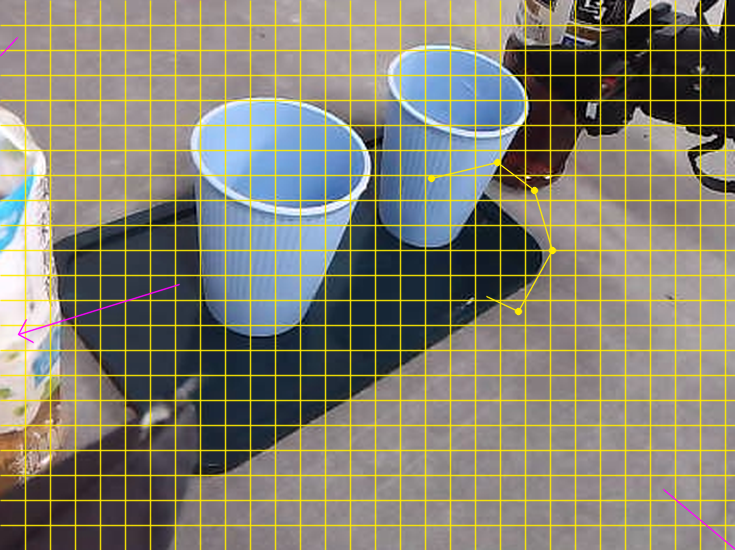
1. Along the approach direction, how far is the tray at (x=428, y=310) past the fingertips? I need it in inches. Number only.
12.9
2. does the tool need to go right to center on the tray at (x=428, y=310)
No.
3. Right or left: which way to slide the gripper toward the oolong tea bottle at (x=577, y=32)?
right
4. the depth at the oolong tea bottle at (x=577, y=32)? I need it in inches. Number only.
20.0
